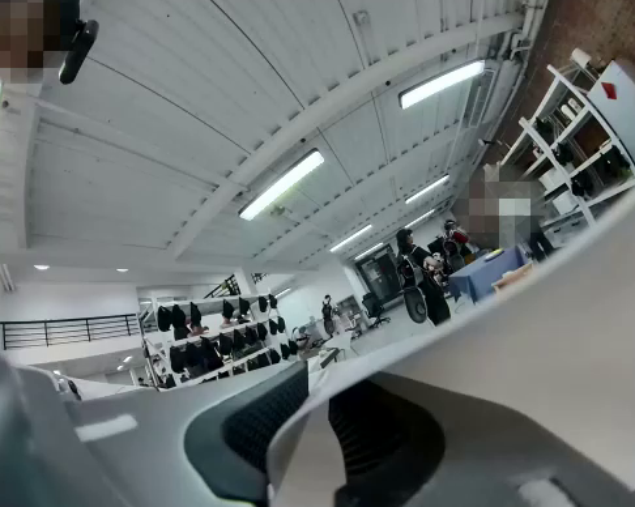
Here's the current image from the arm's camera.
Comparing the spot at (339, 127) and the spot at (158, 196), the more distant object is the spot at (339, 127).
The straight-line distance between the spot at (217, 194) and the spot at (158, 196) is 2 feet.
Between the spot at (242, 255) and the spot at (404, 136), the greater distance from the camera belongs to the spot at (242, 255).
The range from the camera to the spot at (217, 194) is 7 feet.
The estimated depth of the spot at (195, 130) from the camera is 5 feet.
